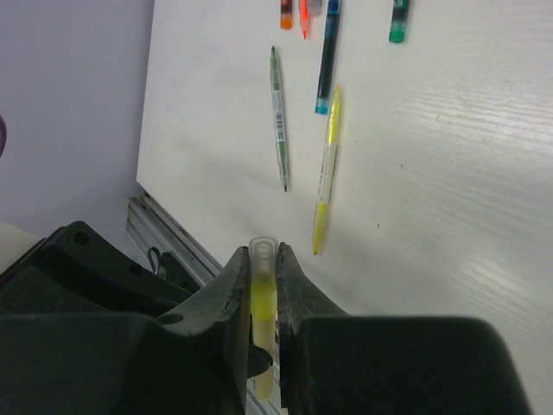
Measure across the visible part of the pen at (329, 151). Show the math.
Actual size ≈ 13.6 cm
Edge pixels: (315, 254), (339, 87)
Size in pixels = √((339 − 315)² + (254 − 87)²) = 169 px
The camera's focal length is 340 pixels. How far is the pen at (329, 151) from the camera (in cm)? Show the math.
Depth = focal length × actual size ÷ size in pixels = 340 × 13.6 ÷ 169 = 27.4 cm
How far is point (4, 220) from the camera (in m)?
0.540
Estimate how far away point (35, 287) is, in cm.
14.8
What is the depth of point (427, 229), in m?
0.216
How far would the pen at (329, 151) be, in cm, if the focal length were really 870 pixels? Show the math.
Depth = focal length × actual size ÷ size in pixels = 870 × 13.6 ÷ 169 = 70.0 cm
